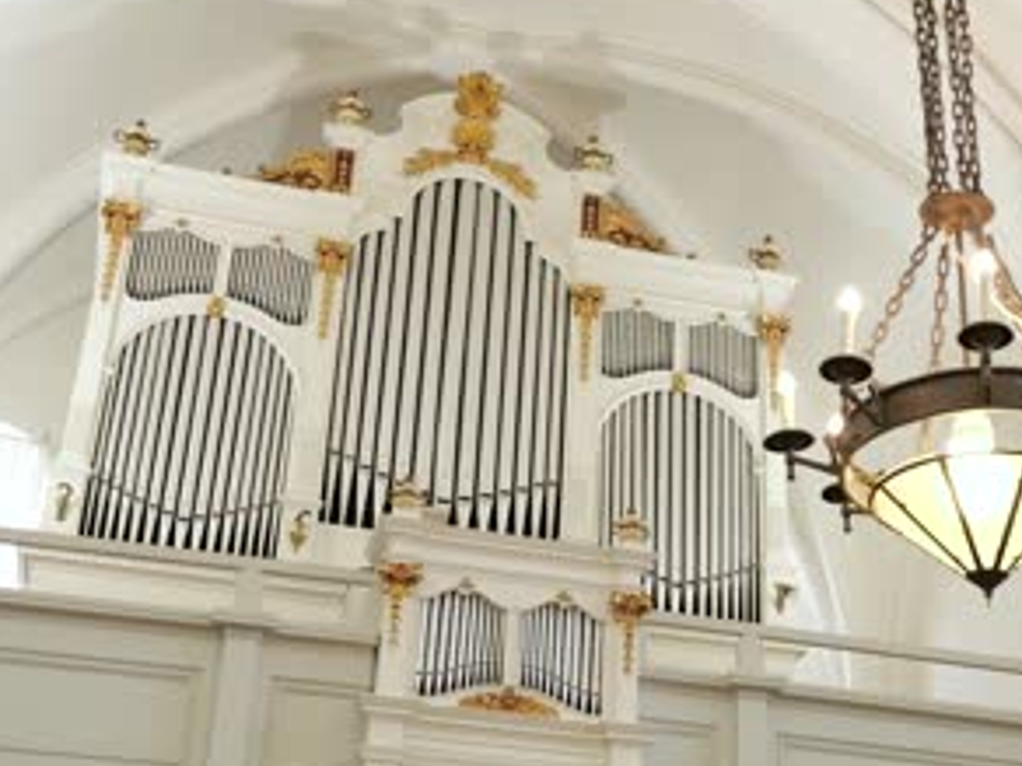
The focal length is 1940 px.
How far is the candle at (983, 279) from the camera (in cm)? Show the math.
Endpoints: (983, 246), (983, 320)
Real size ≈ 19.1 cm
Size in pixels = 320 − 246 = 74 px
Distance = focal length × real size / size in pixels = 1940 × 19.1 / 74 = 500.7 cm
